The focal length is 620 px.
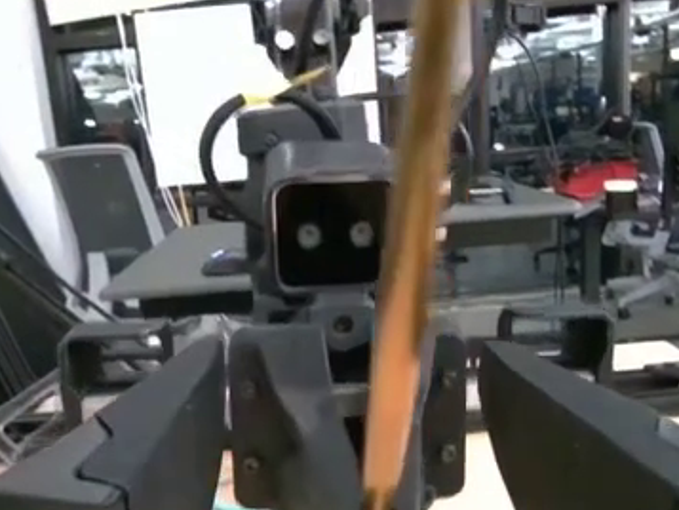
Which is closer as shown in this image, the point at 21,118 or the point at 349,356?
the point at 349,356

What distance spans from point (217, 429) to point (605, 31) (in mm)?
3756

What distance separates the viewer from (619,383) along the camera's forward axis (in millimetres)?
651

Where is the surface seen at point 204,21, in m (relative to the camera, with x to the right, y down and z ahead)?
(-0.658, -1.130, 2.945)

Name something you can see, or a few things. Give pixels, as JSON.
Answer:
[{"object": "gold handle", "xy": [423, 141]}]

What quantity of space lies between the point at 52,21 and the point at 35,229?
1085mm

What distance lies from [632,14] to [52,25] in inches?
121.73

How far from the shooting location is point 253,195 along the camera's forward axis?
0.269 meters

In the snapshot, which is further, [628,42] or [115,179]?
[628,42]

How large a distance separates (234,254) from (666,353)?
2.278ft

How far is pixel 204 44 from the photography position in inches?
116.59

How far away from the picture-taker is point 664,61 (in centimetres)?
335.6

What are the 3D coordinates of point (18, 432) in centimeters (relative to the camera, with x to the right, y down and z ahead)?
(-26.6, 14.7, 49.1)

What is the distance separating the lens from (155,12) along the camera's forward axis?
2939mm

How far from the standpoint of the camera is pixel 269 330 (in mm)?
191

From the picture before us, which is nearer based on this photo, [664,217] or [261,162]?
[261,162]

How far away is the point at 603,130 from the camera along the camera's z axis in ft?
8.673

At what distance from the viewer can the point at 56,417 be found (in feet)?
1.817
